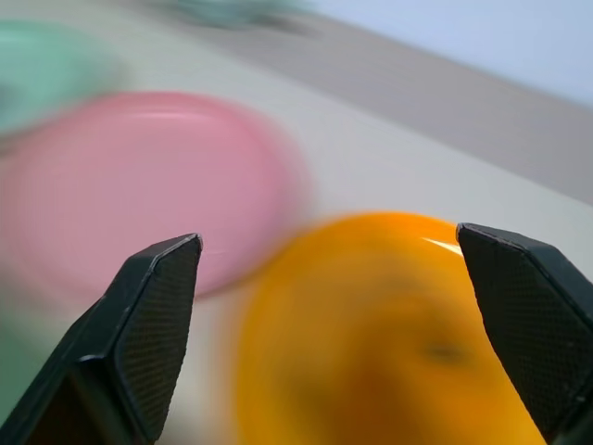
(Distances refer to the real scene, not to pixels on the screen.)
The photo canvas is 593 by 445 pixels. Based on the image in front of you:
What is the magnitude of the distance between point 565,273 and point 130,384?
81 millimetres

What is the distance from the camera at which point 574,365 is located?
0.202 ft

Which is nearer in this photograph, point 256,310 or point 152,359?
point 152,359

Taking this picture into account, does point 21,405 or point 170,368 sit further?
point 170,368

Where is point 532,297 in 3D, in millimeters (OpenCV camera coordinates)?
(47, 15, 71)

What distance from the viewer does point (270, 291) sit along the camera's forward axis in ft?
0.658

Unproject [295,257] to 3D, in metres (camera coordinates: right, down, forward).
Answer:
(0.002, 0.021, 0.217)

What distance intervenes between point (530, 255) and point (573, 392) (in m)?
0.025

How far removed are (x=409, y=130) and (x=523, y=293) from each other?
296mm

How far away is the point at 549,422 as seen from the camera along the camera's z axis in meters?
0.067

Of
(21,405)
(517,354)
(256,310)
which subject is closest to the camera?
(21,405)

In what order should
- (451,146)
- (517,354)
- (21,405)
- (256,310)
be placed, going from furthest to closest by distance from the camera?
(451,146) → (256,310) → (517,354) → (21,405)

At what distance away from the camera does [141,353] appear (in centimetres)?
6.5

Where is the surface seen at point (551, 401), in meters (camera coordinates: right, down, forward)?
(0.048, 0.033, 0.067)

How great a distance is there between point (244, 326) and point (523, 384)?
13.5 cm

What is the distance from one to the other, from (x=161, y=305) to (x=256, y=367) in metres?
0.114

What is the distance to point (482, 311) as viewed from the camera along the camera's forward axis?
0.091 metres

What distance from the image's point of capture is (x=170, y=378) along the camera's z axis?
77mm

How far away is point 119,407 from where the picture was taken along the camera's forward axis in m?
0.061

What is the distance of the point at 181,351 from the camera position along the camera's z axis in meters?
0.084

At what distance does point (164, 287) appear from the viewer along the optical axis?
0.249 feet

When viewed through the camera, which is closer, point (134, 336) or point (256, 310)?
point (134, 336)

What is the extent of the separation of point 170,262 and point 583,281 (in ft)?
0.266
